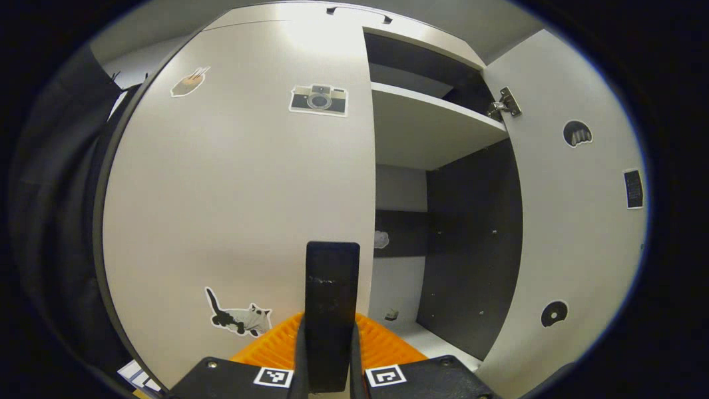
(1) What's the depth to pixel [408, 139]? Round it. Tell me briefly.
Solution: Pixel [408, 139] sits about 13 inches away.
(2) In this picture, how far from the camera is pixel [317, 339]? Round it. Tell me briefly.
Solution: It's 4 inches away.
(3) Which of pixel [363, 313] or pixel [476, 95] is the shorter distance from the camera? Tell me briefly.
Solution: Pixel [363, 313].
(4) Of pixel [335, 270] and pixel [434, 88], which has the smaller depth? Tell me briefly.
Solution: Pixel [335, 270] is closest.
(5) From the camera, how far is pixel [477, 342]? Round it. Tell me briefly.
Solution: Roughly 10 inches.
(6) In the actual world, pixel [363, 313] is how far from pixel [317, 339]? Round it. Tell me briefly.
Solution: It comes to 2 inches.
